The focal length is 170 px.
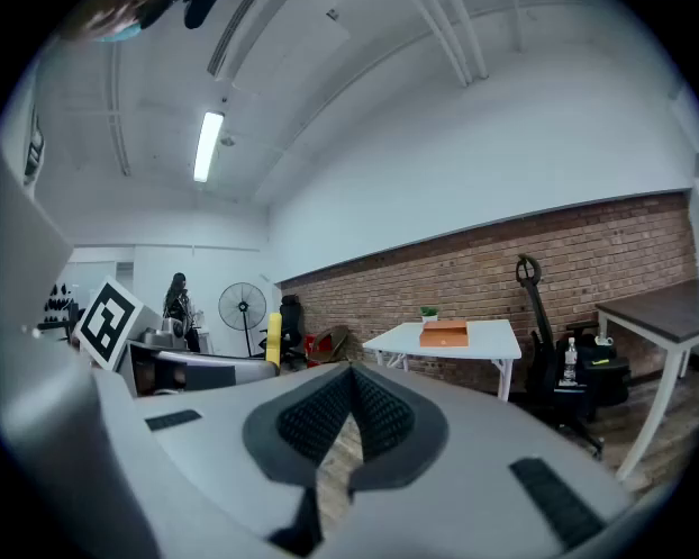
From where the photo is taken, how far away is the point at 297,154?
7.333 feet

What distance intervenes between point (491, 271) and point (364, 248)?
3.892 feet

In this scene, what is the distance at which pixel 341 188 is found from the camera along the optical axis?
1.98 metres

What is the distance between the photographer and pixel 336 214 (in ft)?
6.67

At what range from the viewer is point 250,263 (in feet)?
10.20

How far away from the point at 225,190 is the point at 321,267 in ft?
8.61

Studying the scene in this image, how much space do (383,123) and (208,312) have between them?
3.81 meters

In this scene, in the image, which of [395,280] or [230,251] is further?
[230,251]

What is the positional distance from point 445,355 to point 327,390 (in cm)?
81.0

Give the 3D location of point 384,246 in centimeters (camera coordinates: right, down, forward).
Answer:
(34.0, -31.4, 159.6)

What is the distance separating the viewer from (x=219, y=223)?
8.987 feet

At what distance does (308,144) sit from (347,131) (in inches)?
24.26

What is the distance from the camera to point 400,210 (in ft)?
4.82

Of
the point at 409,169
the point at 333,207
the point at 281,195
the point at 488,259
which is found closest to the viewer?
the point at 488,259

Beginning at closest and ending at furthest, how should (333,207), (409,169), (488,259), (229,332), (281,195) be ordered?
(488,259) < (409,169) < (333,207) < (229,332) < (281,195)

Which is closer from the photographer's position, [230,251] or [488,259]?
[488,259]

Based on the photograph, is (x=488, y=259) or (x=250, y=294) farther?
(x=250, y=294)

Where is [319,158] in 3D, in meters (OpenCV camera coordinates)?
(-0.460, -1.874, 2.277)

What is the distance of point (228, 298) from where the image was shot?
2.57 m

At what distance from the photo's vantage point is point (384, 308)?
176.0 centimetres

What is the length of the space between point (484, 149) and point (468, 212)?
1.868 ft

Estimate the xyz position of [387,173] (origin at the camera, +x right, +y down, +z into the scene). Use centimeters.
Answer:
(38.2, -107.4, 154.3)

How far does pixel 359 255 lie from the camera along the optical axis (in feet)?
5.93
